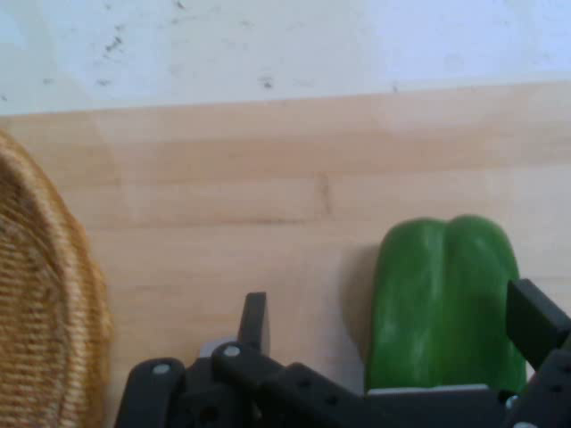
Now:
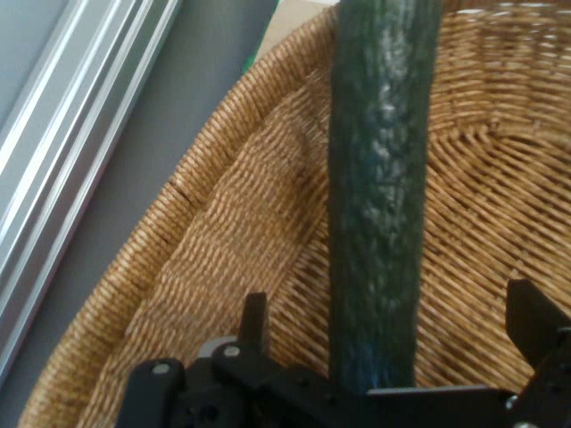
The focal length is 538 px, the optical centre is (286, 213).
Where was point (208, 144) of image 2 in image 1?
out of view
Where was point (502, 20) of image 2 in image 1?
out of view
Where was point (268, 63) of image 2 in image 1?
out of view
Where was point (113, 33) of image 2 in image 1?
out of view
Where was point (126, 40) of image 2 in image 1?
out of view
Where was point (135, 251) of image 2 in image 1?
out of view
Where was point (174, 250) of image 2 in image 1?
out of view
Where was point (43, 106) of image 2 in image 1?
out of view
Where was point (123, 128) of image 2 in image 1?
out of view
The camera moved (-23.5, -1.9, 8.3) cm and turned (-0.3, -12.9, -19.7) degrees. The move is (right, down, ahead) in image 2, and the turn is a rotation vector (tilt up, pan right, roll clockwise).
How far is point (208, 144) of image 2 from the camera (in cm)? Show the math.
Same point in image 1: out of view, so can't triangulate
Depth by eye ~ 21.8 cm
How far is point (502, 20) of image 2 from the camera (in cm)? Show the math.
Same point in image 1: out of view, so can't triangulate
Depth by eye ~ 23.6 cm
